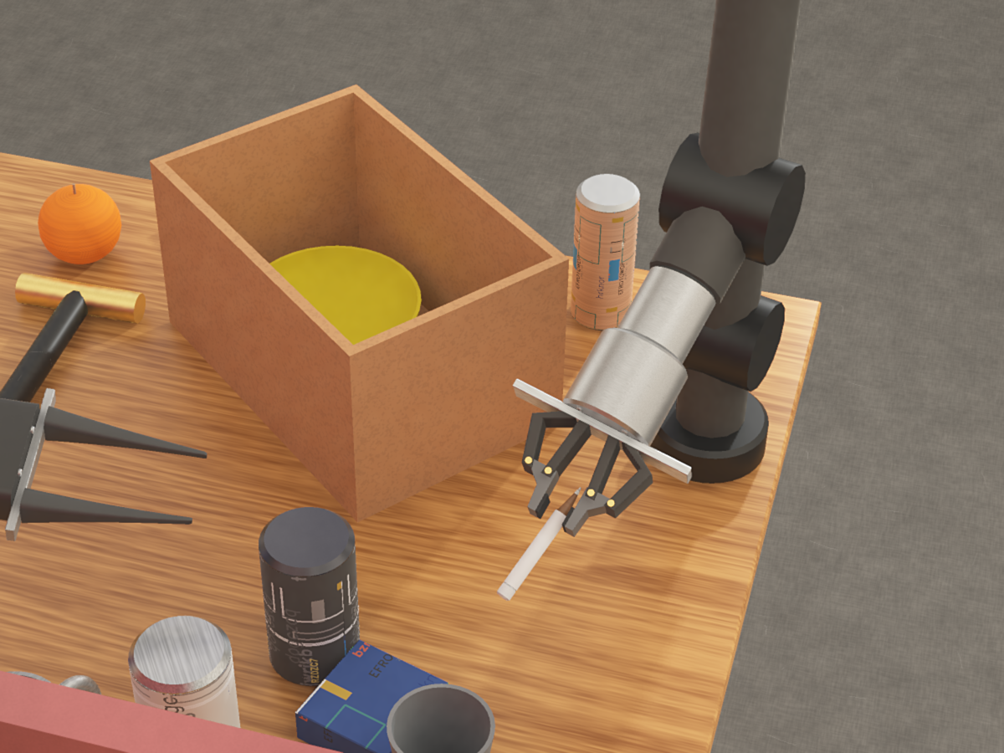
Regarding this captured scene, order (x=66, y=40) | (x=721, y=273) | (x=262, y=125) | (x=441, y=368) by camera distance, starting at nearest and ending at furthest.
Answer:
(x=721, y=273), (x=441, y=368), (x=262, y=125), (x=66, y=40)

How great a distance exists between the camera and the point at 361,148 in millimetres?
1696

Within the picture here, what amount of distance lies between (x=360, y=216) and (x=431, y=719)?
58.8cm

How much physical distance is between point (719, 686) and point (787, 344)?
1.291 ft

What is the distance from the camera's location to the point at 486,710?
1274mm

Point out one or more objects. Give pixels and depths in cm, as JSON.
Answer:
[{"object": "box", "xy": [358, 701], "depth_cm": 134.5}]

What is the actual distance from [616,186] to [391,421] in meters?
0.31

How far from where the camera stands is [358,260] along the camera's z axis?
5.583ft

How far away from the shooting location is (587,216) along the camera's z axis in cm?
162.0

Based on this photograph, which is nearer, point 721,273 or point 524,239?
point 721,273

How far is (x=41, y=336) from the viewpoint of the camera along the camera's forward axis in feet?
5.38

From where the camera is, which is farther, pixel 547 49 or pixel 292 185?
pixel 547 49

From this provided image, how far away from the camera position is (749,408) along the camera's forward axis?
157.1 cm

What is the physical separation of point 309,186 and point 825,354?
1601 mm

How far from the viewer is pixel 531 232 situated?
1521mm

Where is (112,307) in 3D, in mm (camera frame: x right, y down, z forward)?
(-336, -60, 1681)

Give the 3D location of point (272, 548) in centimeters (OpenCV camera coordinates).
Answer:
(-15.6, 11.7, 132.6)

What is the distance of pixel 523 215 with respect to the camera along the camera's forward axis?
341.0 cm
